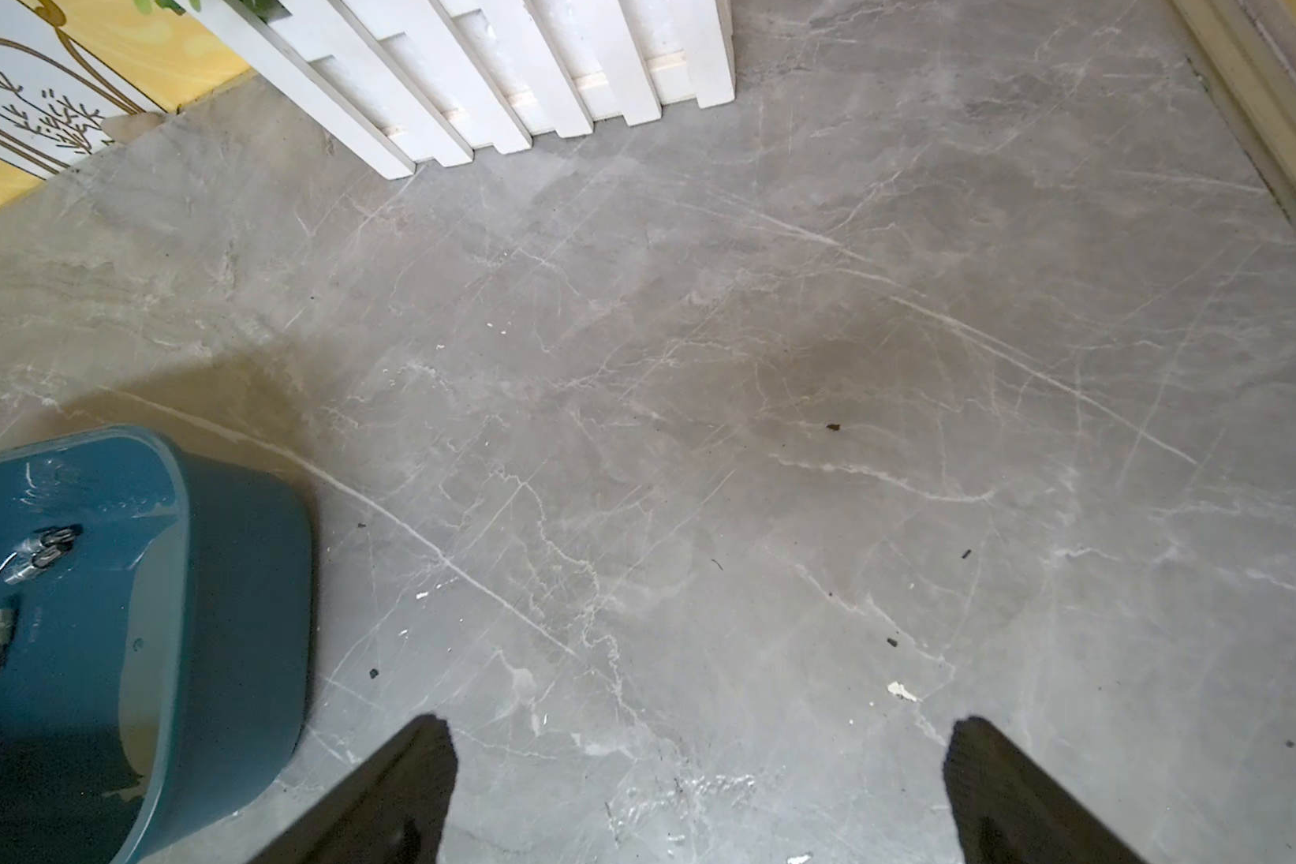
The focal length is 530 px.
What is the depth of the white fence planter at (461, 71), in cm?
23.9
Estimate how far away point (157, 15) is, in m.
0.345
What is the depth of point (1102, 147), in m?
0.219
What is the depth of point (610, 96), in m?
0.263
